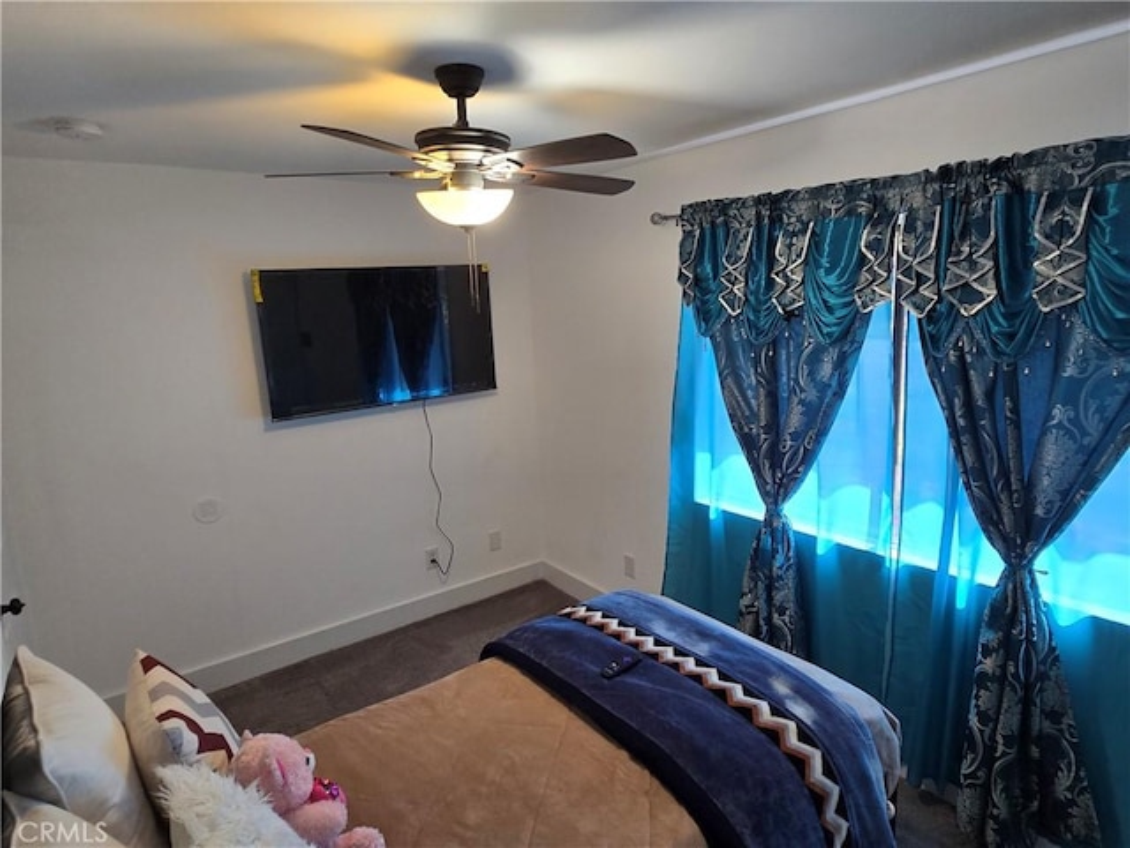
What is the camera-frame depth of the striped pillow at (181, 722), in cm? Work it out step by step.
Opposite edges: (136, 651), (223, 771)
Actual span across the line of sight ≈ 30.6 cm
Apparent span = √((223 - 136)² + (771 - 651)²) = 148 px
Focal length ≈ 650 px
Distance = focal length · actual span / apparent span = 650 · 30.6 / 148 = 134.4 cm
